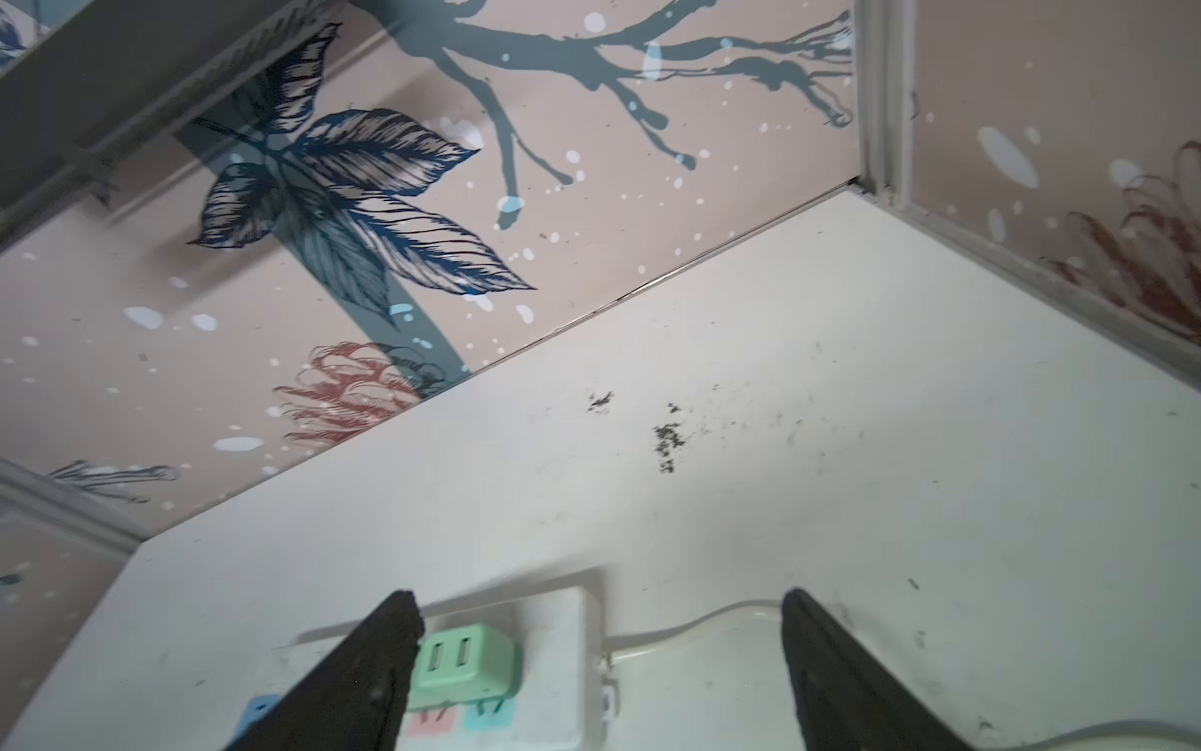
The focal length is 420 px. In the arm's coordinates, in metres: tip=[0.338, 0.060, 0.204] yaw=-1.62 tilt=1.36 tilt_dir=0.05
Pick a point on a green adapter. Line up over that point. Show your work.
Green adapter: at (465, 656)
Spot straight below the gripper: below the picture
Error right in the picture ≈ -0.132 m
Error up in the picture ≈ 0.042 m
Picture right, in the arm's axes = (cos(yaw), sin(yaw)) = (cos(-1.62), sin(-1.62)) = (-0.049, -0.999)
Picture up, in the arm's axes = (-sin(yaw), cos(yaw)) = (0.999, -0.049)
Move = error right · picture right + error up · picture up = -0.132 · (-0.049, -0.999) + 0.042 · (0.999, -0.049) = (0.048, 0.130) m
Target = tip + move = (0.338, 0.060) + (0.048, 0.130) = (0.386, 0.190) m
Length of the move = √(0.048² + 0.130²) = 0.139 m
Lined up to begin with (within 0.02 m)? 0.139 ≥ 0.02, so no
